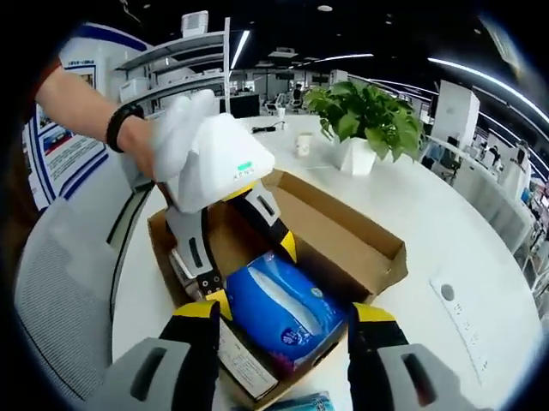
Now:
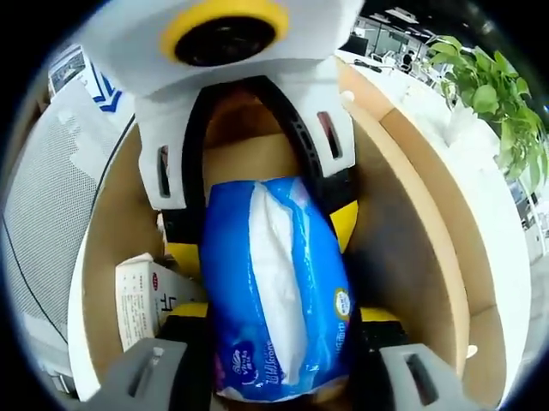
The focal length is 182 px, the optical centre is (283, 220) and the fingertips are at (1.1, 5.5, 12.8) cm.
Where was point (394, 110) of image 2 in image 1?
[284, 175]
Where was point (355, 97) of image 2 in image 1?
[261, 180]
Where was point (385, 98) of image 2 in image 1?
[276, 170]
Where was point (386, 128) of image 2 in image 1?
[283, 188]
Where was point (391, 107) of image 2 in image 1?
[281, 174]
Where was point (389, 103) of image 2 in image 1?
[279, 172]
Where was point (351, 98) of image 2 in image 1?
[260, 182]
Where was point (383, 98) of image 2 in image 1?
[274, 172]
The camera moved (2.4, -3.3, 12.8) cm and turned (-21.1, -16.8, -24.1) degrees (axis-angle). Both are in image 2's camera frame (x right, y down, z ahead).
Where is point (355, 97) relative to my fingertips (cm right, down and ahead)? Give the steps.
In image 1: (261, 180)
Lens distortion: too large to triangulate
Depth ≈ 16.8 cm
Right of the camera ≈ 8.7 cm
Down from the camera ≈ -14.9 cm
From the fingertips = (right, down, depth) − fingertips = (8.7, -14.9, 16.8) − (1.1, 5.5, 12.8) = (7.6, -20.4, 4.0) cm
Would the fingertips close on that exact spot? no
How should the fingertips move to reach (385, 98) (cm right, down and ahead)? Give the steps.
In image 1: (276, 170)
Lens distortion: too large to triangulate
Depth ≈ 16.5 cm
Right of the camera ≈ 13.1 cm
Down from the camera ≈ -15.8 cm
From the fingertips = (right, down, depth) − fingertips = (13.1, -15.8, 16.5) − (1.1, 5.5, 12.8) = (12.0, -21.3, 3.7) cm
Would the fingertips close on that exact spot? no
